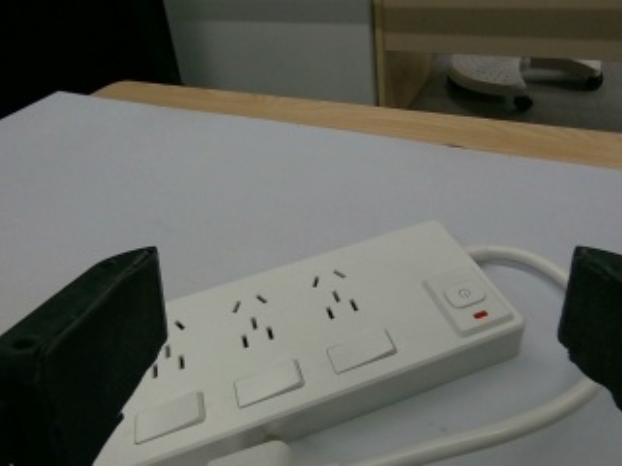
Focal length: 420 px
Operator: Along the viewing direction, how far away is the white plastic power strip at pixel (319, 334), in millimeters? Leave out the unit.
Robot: 201
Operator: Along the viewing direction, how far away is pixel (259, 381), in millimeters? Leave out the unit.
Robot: 187
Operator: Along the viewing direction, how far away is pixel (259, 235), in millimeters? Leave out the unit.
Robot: 302
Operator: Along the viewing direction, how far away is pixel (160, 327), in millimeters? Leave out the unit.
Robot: 91
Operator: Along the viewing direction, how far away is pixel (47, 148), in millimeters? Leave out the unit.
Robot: 472
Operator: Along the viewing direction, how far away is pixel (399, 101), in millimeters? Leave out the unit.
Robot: 1588
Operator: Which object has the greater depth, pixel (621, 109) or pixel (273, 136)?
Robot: pixel (621, 109)
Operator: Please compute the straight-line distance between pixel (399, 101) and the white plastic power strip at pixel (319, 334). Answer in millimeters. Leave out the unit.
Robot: 1526
